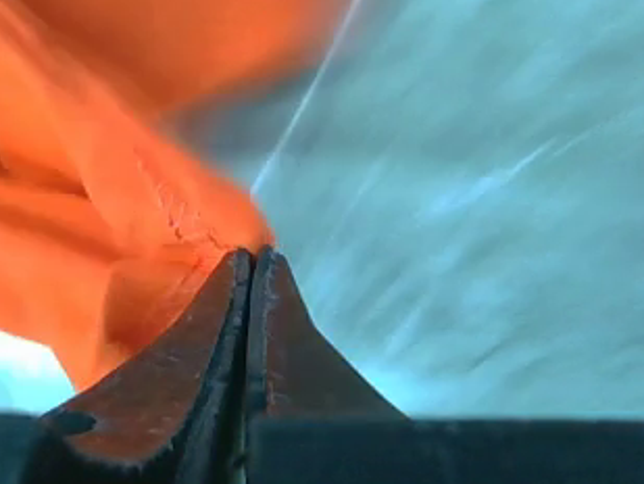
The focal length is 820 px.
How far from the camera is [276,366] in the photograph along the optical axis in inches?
3.70

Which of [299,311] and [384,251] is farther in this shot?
[384,251]

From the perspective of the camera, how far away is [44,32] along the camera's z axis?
274 millimetres

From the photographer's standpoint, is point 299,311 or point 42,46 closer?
point 299,311

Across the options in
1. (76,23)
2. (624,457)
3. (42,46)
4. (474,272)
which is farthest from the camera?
(474,272)

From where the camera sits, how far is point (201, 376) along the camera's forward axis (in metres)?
0.09

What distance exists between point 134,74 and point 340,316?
0.381ft

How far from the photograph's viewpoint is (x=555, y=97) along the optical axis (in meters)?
0.30

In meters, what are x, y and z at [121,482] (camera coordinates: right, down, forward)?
(-0.011, 0.013, 0.043)

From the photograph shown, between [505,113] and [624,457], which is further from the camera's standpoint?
[505,113]

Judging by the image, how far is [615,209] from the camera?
0.30 metres

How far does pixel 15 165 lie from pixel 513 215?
177 mm

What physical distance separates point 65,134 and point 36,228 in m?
0.03

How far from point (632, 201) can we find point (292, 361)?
238mm

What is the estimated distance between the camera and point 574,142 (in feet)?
0.98

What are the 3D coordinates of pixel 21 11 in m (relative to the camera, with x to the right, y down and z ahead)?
(-0.104, -0.079, 0.273)

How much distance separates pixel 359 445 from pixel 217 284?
9.5 centimetres

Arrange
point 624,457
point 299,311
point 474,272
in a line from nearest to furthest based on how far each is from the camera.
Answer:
point 624,457, point 299,311, point 474,272

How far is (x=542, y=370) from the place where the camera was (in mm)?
310

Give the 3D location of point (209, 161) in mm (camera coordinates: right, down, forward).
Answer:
(-42, -30, 301)

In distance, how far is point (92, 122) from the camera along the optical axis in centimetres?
24.9

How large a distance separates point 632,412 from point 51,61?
0.24 metres

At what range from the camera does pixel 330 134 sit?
0.30m
